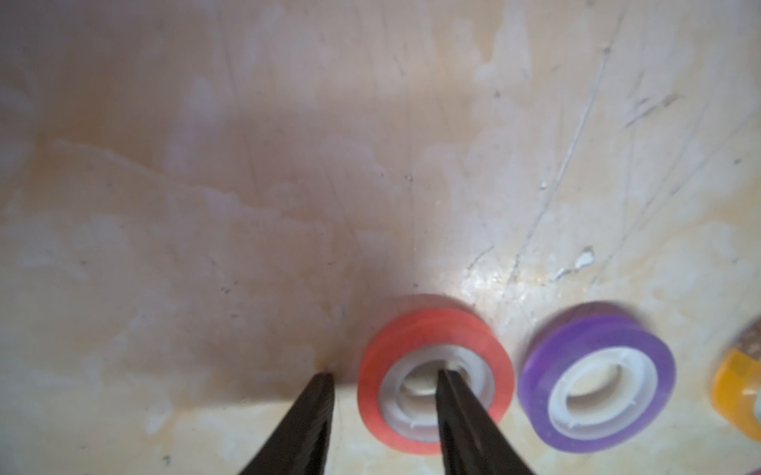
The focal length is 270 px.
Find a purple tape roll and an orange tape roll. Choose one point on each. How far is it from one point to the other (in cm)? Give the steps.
Purple tape roll: at (587, 422), depth ≈ 10.3 cm
Orange tape roll: at (434, 339), depth ≈ 8.5 cm
Difference in the image plane ≈ 7.3 cm
Depth difference = 10.3 − 8.5 = 1.8 cm
Distance = √(difference in the image plane² + depth difference²) = √(7.3² + 1.8²) = 7.5 cm
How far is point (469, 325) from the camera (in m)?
0.09
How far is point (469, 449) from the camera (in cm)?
6.2
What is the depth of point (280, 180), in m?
0.07
